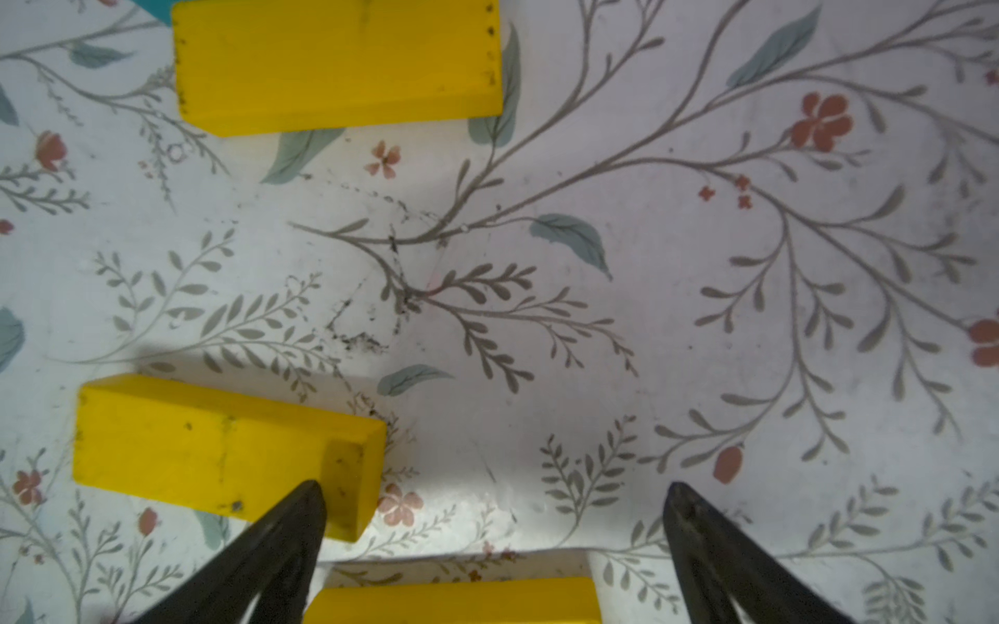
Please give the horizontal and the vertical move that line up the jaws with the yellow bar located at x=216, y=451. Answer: 82 mm left; 7 mm up
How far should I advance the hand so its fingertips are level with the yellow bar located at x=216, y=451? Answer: 10 mm
